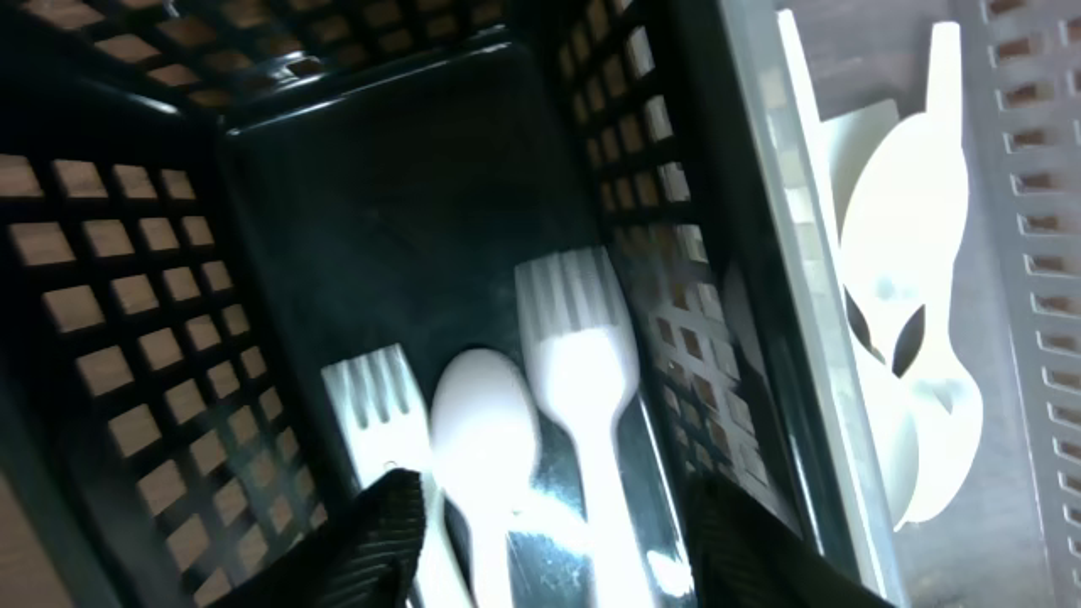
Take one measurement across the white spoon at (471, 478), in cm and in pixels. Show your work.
Actual size ~ 2.8 cm
Edges: (436, 478), (529, 478)
Apparent size = 529 - 436 = 93 px
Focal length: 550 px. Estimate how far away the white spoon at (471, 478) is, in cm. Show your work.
Distance from the camera = focal length * actual size / apparent size = 550 * 2.8 / 93 = 16.6 cm
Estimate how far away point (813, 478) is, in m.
0.097
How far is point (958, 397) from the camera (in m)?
0.186
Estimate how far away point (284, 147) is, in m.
0.158
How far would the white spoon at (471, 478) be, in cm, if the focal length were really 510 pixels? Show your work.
Distance from the camera = focal length * actual size / apparent size = 510 * 2.8 / 93 = 15.4 cm
